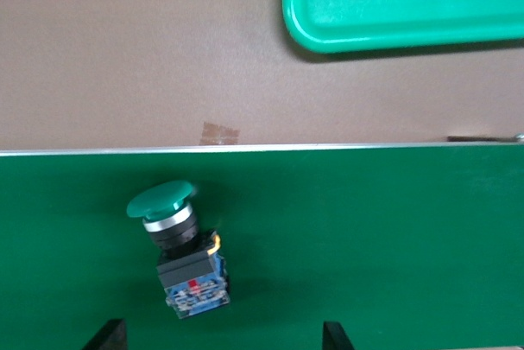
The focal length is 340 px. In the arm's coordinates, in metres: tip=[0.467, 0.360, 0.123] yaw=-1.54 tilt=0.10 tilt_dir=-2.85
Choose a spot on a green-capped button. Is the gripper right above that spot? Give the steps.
Green-capped button: at (156, 203)
Going straight down, the gripper lands at: (229, 298)
Offset right in the image ≈ -0.039 m
Offset up in the image ≈ 0.057 m
Image right, in the arm's axes = (cos(yaw), sin(yaw)) = (cos(-1.54), sin(-1.54)) = (0.031, -1.000)
Image up, in the arm's axes = (-sin(yaw), cos(yaw)) = (1.000, 0.031)
Move = offset right × image right + offset up × image up = -0.039 × (0.031, -1.000) + 0.057 × (1.000, 0.031) = (0.056, 0.041) m
Target = tip + move = (0.467, 0.360) + (0.056, 0.041) = (0.523, 0.401) m
Distance to move = √(0.056² + 0.041²) = 0.069 m
Lined up (within 0.02 m)? 0.069 ≥ 0.02, so no
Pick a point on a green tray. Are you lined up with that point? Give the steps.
Green tray: at (327, 26)
Going straight down, the gripper lands at: (229, 298)
Offset right in the image ≈ 0.076 m
Offset up in the image ≈ 0.173 m
Image right, in the arm's axes = (cos(yaw), sin(yaw)) = (cos(-1.54), sin(-1.54)) = (0.031, -1.000)
Image up, in the arm's axes = (-sin(yaw), cos(yaw)) = (1.000, 0.031)
Move = offset right × image right + offset up × image up = 0.076 × (0.031, -1.000) + 0.173 × (1.000, 0.031) = (0.175, -0.071) m
Target = tip + move = (0.467, 0.360) + (0.175, -0.071) = (0.642, 0.289) m
Distance to move = √(0.175² + (-0.071)²) = 0.189 m
Lined up (within 0.02 m)? 0.189 ≥ 0.02, so no
